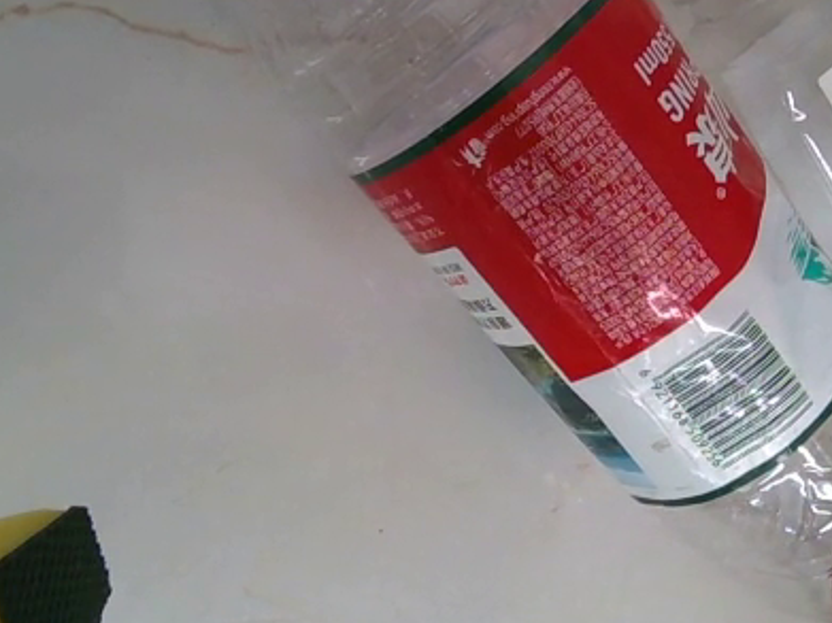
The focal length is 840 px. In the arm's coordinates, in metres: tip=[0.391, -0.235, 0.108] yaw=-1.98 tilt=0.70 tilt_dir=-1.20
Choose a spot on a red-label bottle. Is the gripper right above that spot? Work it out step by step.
Red-label bottle: pixel (609, 241)
Spot straight below the gripper: (288, 422)
Offset right in the picture ≈ 0.039 m
Offset up in the picture ≈ 0.035 m
Picture right, in the arm's axes = (cos(yaw), sin(yaw)) = (cos(-1.98), sin(-1.98)) = (-0.398, -0.917)
Picture up, in the arm's axes = (-sin(yaw), cos(yaw)) = (0.917, -0.398)
Move = offset right * picture right + offset up * picture up = 0.039 * (-0.398, -0.917) + 0.035 * (0.917, -0.398) = (0.017, -0.050) m
Target = tip + move = (0.391, -0.235) + (0.017, -0.050) = (0.408, -0.285) m
Length of the move = sqrt(0.017^2 + (-0.050)^2) = 0.053 m
Lined up (within 0.02 m)? 0.053 >= 0.02, so no
